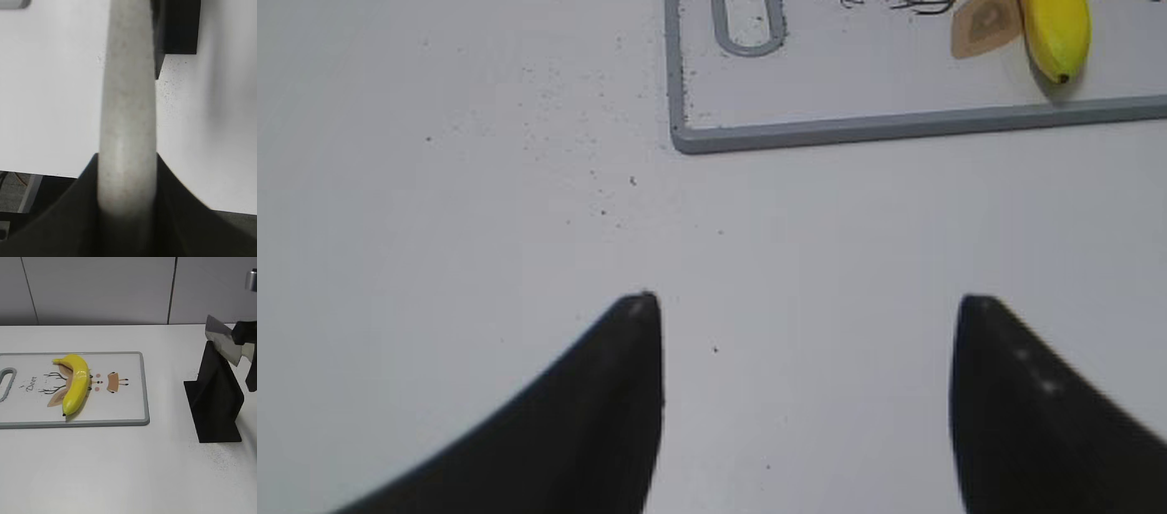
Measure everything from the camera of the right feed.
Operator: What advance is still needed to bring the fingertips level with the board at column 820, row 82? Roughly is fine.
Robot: Approx. 33 centimetres
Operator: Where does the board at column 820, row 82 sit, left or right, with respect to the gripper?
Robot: Right
